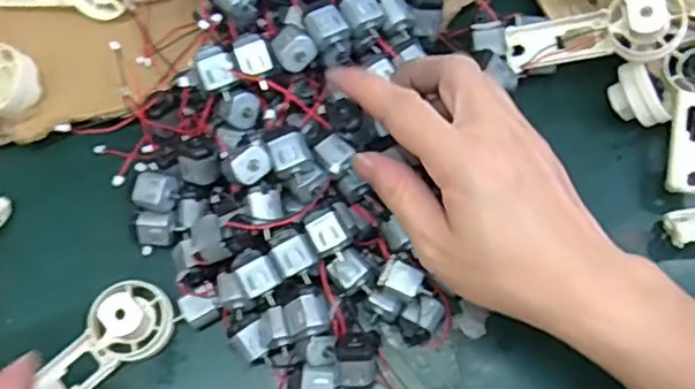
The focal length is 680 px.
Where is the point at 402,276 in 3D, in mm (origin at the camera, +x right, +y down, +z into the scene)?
(28, 41, 340)

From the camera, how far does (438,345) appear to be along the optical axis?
0.356m

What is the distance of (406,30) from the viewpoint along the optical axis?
369 millimetres

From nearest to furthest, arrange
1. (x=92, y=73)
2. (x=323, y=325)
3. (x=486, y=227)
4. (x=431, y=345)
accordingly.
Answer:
(x=486, y=227), (x=323, y=325), (x=431, y=345), (x=92, y=73)

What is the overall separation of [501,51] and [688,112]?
10.7 cm

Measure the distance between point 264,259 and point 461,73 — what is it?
0.128 m

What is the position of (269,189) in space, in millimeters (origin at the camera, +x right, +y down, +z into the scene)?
(-38, -2, 335)

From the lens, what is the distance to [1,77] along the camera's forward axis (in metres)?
0.395

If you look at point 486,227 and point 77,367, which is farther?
point 77,367

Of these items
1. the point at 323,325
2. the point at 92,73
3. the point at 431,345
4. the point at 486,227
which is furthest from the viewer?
the point at 92,73

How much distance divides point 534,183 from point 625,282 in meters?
0.058

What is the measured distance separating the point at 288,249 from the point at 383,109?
0.264 ft

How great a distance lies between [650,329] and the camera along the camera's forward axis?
0.920 ft

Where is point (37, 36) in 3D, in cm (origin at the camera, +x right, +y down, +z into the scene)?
(-18.9, -9.7, 42.6)

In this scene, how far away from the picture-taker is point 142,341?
355mm

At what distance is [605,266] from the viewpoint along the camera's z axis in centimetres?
29.3

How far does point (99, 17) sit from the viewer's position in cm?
42.0

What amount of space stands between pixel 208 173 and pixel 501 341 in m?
0.179

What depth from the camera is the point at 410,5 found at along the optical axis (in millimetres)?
369

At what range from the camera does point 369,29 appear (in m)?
0.356

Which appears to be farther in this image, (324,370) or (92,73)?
(92,73)

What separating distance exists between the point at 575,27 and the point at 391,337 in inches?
7.94

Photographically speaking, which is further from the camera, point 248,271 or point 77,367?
point 77,367
